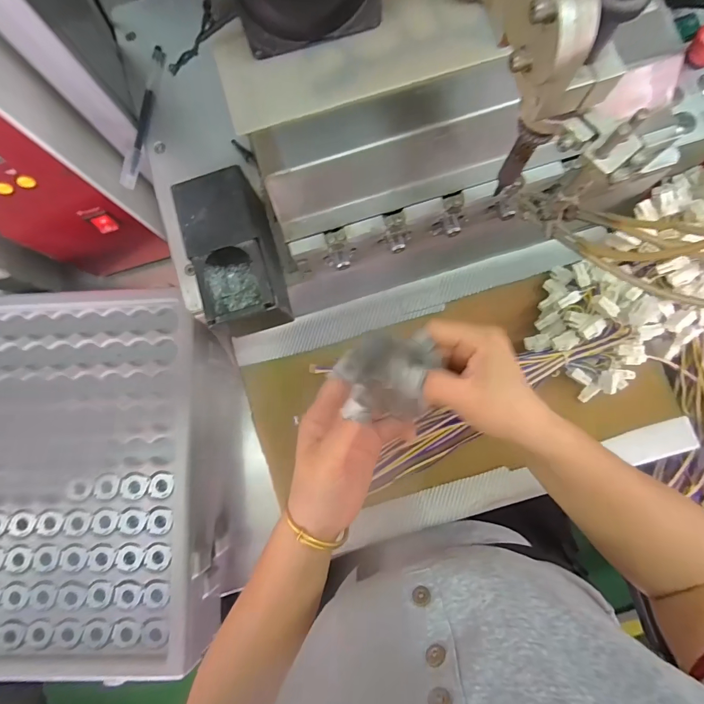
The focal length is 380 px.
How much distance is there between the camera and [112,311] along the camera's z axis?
0.438 m

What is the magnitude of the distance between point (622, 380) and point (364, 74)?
38.1 cm

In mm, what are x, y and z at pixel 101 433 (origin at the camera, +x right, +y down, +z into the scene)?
(-275, 89, 418)

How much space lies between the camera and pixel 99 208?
38.0 centimetres

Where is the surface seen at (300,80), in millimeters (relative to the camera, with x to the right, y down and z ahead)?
(-36, -189, 264)

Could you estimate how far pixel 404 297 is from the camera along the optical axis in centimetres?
44.2

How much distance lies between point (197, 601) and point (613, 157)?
1.636 feet

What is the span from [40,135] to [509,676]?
47.3 centimetres

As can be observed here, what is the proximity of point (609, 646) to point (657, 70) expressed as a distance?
0.357m

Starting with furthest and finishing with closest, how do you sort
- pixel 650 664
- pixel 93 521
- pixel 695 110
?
pixel 93 521
pixel 695 110
pixel 650 664

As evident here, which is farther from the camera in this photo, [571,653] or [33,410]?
[33,410]

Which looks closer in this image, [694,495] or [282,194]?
[282,194]

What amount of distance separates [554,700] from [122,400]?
443mm

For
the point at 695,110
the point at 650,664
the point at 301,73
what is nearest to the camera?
the point at 650,664

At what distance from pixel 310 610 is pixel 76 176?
16.30 inches

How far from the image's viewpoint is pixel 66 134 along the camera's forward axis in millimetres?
316

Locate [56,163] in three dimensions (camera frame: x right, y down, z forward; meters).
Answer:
(-0.244, -0.156, 0.314)

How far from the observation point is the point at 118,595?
1.294 ft

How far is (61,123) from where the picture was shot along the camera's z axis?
1.021 ft

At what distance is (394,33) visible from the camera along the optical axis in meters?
0.262

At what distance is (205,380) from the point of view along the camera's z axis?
0.436 metres

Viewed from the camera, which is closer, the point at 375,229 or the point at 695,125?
the point at 375,229

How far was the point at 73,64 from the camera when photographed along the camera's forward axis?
289 millimetres
